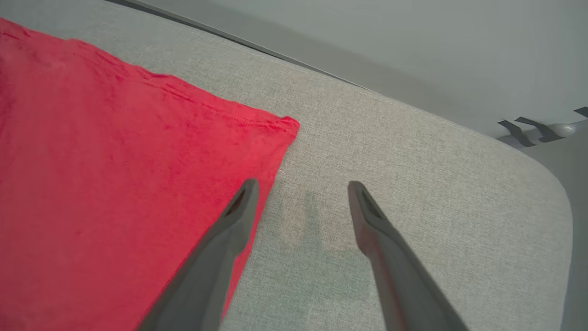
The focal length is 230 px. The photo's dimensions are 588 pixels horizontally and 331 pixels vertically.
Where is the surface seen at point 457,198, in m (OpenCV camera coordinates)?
(0.170, 0.035, 0.229)

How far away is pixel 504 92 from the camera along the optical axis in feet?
1.265

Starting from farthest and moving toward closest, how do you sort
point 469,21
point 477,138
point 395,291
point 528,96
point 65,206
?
point 528,96 → point 469,21 → point 477,138 → point 65,206 → point 395,291

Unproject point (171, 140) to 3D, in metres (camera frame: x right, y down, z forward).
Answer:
(-0.109, -0.022, 0.200)

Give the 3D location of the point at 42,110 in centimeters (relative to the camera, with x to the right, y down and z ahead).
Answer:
(-22.4, -4.8, 19.0)

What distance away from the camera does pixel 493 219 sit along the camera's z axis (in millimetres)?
231

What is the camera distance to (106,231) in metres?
0.177

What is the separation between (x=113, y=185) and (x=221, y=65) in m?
0.146

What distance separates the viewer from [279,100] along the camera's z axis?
22.5 centimetres

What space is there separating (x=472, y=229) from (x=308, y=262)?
0.565 ft

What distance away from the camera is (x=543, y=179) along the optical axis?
10.39 inches

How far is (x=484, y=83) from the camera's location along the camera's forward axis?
384mm

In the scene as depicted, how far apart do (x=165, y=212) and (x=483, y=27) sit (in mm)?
448

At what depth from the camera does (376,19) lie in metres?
0.341

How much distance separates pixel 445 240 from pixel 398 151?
9.9 cm

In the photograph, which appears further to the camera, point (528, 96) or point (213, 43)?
point (528, 96)

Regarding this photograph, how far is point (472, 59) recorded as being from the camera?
1.151ft

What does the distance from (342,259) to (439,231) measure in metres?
0.103

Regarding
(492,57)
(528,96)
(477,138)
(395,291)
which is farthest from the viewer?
(528,96)

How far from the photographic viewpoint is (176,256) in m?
0.180

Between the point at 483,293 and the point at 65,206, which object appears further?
the point at 483,293

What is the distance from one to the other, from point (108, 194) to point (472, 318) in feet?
1.164

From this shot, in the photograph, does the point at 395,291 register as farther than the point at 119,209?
No
